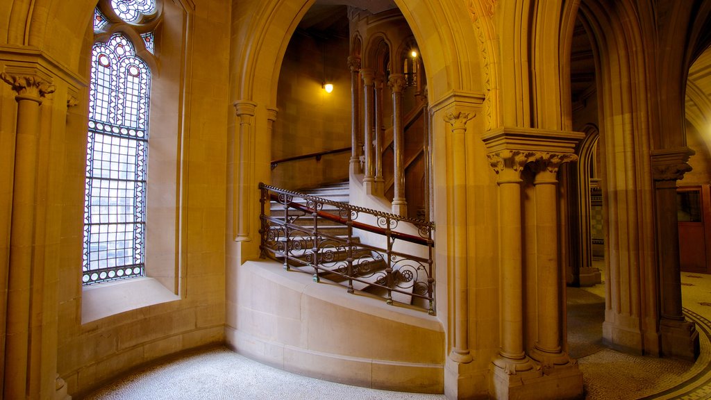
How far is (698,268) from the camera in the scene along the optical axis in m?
9.76

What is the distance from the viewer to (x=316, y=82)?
9500 mm

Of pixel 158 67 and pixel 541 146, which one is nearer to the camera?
pixel 541 146

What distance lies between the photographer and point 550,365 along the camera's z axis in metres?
2.87

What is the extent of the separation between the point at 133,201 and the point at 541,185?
4.28 meters

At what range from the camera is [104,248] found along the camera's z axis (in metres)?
3.87

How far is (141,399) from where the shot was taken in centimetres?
308

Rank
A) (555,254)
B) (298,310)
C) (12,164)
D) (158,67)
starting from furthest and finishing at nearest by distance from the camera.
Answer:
1. (158,67)
2. (298,310)
3. (555,254)
4. (12,164)

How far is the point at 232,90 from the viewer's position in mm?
4484

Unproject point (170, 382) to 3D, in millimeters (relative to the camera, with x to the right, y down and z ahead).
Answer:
(-1749, 1723, 3389)

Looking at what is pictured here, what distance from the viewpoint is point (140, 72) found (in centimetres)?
425

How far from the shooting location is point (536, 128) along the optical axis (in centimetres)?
288

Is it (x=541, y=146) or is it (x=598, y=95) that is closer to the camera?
(x=541, y=146)

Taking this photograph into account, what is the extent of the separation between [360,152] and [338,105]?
291 centimetres

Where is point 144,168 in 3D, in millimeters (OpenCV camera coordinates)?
(-2516, -376, 4266)

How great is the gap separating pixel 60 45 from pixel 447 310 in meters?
3.61

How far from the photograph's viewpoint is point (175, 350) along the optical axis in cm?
402

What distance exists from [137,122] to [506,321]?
4446mm

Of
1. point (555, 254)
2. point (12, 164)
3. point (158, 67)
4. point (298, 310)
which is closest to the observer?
point (12, 164)

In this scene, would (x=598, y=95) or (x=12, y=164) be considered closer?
(x=12, y=164)

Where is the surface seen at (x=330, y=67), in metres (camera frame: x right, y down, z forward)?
(-0.67, -3.58, 9.70)

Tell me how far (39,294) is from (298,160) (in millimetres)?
6633

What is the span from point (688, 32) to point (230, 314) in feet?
21.1
